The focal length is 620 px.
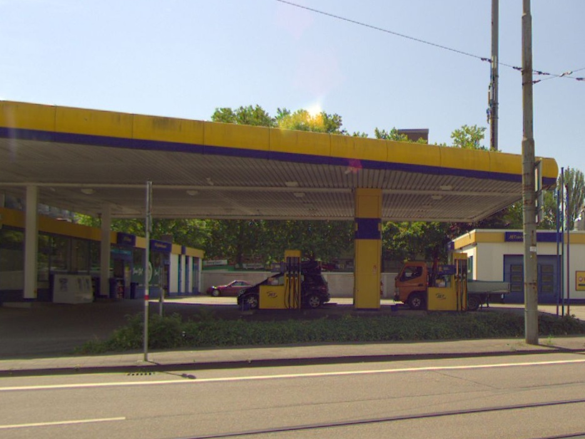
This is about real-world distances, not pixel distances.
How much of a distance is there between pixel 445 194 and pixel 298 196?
6835 millimetres

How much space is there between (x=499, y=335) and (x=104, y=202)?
22307 millimetres

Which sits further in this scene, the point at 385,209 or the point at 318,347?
the point at 385,209

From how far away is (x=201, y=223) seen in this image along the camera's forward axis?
5313 cm

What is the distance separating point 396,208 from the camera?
32881 millimetres

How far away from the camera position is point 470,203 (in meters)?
29.8

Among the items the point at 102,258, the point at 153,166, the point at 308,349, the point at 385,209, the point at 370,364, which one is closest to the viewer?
the point at 370,364

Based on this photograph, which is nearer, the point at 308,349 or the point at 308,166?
the point at 308,349

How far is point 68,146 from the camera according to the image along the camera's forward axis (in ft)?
62.9

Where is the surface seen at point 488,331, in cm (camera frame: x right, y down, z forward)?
(543, 298, 1633)

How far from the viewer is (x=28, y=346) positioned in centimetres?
1440

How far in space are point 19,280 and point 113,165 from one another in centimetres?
640

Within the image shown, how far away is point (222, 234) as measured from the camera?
60.6 meters

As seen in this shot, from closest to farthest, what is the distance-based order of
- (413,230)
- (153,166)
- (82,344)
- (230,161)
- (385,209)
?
(82,344), (230,161), (153,166), (385,209), (413,230)

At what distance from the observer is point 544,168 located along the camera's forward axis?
793 inches

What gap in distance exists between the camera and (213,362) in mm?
11982

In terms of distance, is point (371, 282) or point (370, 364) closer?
point (370, 364)

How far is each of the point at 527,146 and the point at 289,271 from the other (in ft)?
36.9

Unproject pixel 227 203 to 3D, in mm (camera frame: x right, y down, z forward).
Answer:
(-3206, -750, 32775)

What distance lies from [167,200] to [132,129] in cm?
1480

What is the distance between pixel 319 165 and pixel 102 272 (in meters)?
15.7

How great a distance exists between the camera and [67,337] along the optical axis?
16.0 m

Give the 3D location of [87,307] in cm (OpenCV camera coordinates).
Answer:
(-726, 308, 2358)
